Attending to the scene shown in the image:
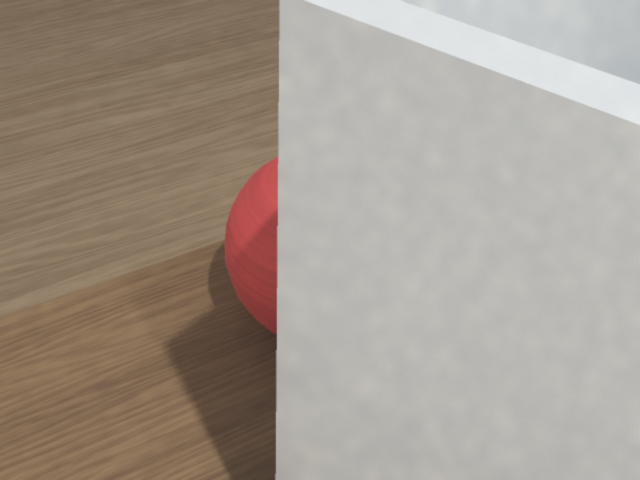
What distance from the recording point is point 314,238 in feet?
0.603

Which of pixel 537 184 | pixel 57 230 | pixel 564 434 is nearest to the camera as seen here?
pixel 537 184

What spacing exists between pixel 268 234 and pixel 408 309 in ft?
0.412

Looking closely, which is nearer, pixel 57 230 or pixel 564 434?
pixel 564 434

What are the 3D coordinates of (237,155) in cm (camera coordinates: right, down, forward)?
(-18.3, -18.8, 208.3)

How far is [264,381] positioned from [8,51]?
2.309 meters

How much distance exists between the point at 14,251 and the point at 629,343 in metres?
1.768

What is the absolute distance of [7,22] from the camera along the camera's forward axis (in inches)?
100.54

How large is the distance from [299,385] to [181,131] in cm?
198.5

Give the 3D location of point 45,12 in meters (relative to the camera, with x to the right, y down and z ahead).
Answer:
(-0.764, -0.633, 2.610)

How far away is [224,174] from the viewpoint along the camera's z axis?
202.3 centimetres

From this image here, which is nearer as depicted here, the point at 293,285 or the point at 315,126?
the point at 315,126

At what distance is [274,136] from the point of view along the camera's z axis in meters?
2.149

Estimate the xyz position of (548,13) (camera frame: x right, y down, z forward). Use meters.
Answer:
(0.056, -0.055, 0.228)

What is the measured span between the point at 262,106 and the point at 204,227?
48.7cm

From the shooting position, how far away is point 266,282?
0.982 feet

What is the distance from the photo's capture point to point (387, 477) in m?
0.208

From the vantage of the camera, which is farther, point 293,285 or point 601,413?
point 293,285

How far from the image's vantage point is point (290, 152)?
176 millimetres

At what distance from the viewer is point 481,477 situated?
0.613 ft

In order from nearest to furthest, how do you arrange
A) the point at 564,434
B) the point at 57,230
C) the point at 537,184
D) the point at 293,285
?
the point at 537,184 < the point at 564,434 < the point at 293,285 < the point at 57,230

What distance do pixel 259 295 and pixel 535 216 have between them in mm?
167

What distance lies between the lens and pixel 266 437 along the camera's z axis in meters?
0.301
